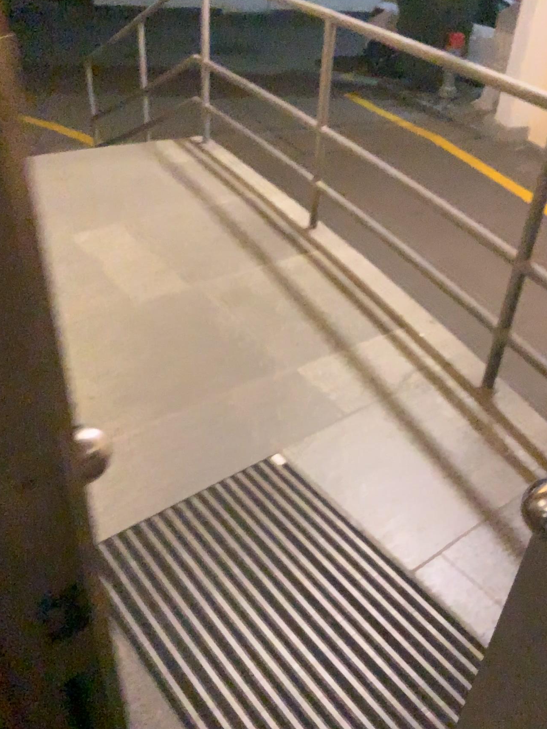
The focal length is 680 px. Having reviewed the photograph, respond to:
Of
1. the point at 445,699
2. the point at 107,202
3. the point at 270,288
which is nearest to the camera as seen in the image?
the point at 445,699

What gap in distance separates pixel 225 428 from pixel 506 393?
98cm

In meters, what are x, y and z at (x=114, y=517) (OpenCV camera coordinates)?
(-0.42, 0.41, 1.82)

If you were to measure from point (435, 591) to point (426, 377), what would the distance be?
868 mm

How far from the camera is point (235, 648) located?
4.95ft

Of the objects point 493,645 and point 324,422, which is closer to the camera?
point 493,645

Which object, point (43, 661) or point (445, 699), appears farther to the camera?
point (445, 699)

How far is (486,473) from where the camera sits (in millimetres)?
1988

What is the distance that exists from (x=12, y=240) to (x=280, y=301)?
249 cm

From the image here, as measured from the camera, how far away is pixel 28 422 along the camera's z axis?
1.05 feet

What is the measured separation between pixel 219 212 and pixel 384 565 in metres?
2.22

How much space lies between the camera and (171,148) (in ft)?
13.7

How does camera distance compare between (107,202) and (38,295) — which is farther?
(107,202)

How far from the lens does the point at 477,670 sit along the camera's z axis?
79 centimetres

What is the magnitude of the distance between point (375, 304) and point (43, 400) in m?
2.49

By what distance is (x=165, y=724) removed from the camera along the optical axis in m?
1.36

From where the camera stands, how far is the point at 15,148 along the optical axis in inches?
9.8

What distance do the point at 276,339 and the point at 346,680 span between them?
4.32 ft

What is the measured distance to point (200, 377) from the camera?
230cm

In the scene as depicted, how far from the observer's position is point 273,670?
147 centimetres

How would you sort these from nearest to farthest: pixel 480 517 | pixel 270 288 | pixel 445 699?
1. pixel 445 699
2. pixel 480 517
3. pixel 270 288

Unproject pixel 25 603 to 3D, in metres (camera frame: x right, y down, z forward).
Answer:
(-0.14, 0.13, 0.38)

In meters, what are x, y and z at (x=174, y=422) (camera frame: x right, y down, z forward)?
(-0.30, 0.18, 2.11)
